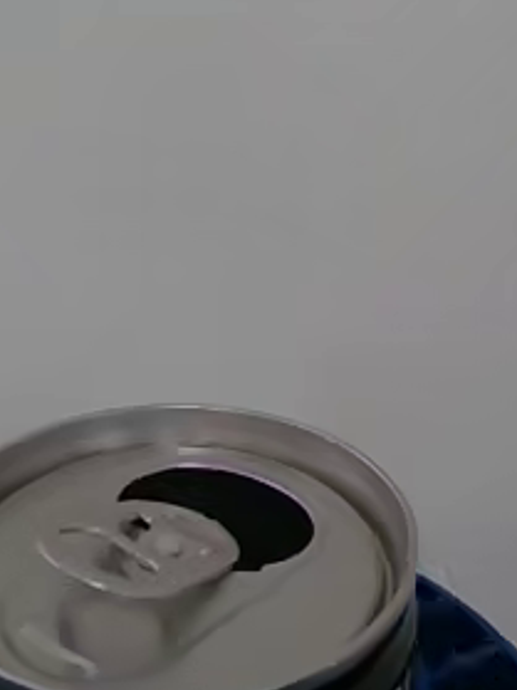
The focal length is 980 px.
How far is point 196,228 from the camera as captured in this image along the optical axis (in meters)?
0.23

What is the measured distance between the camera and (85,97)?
0.745 ft

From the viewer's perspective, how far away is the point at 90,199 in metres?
0.24

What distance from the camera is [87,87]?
0.23 m

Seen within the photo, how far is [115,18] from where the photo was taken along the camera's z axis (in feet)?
0.70

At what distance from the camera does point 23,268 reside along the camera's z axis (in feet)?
0.85

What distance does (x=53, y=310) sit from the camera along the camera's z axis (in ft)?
0.85

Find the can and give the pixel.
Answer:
(166, 656)
